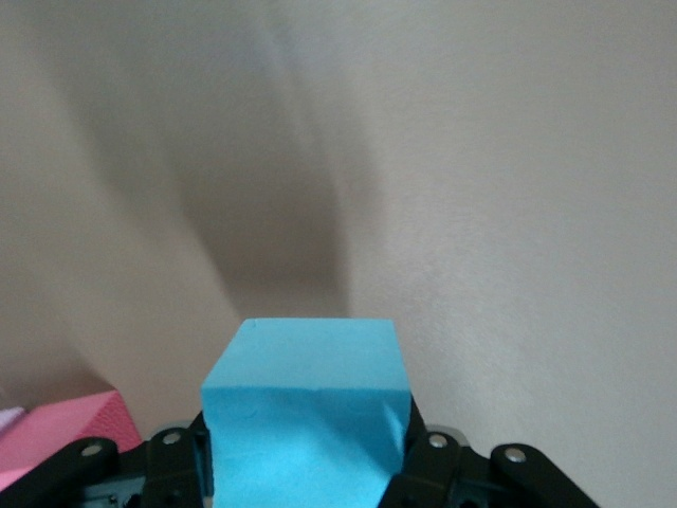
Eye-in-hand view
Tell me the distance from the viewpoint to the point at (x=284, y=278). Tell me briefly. The point at (x=284, y=278) appears at a camera distance of 9.3 inches.
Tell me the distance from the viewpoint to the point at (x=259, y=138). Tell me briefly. The point at (x=259, y=138) appears at a camera distance of 8.4 inches.
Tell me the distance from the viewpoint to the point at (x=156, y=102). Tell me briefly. The point at (x=156, y=102) appears at a camera distance of 8.3 inches.
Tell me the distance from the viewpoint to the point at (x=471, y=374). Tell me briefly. The point at (x=471, y=374) appears at a camera distance of 9.9 inches.
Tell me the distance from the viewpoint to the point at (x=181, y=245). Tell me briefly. The point at (x=181, y=245) appears at a camera distance of 9.1 inches.
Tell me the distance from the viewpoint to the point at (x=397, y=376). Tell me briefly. The point at (x=397, y=376) appears at a camera distance of 4.9 inches.
